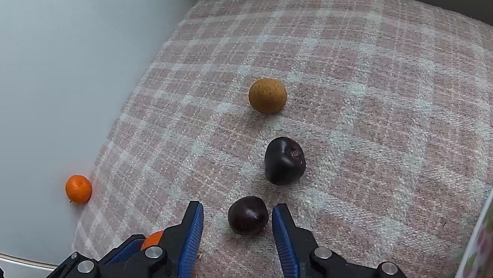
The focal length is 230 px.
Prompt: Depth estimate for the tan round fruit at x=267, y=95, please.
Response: Roughly 5.8 inches.

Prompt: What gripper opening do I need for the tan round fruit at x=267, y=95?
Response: Roughly 1.0 inches.

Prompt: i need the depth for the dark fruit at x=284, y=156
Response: Roughly 4.8 inches.

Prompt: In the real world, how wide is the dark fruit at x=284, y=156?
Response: Roughly 0.9 inches.

